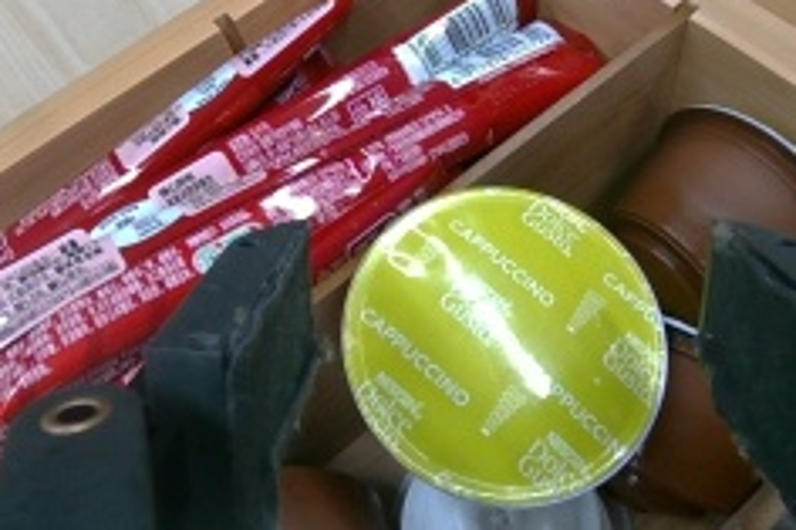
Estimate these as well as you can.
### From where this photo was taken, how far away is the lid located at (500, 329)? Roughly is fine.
~12 cm

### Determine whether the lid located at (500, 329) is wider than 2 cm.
yes

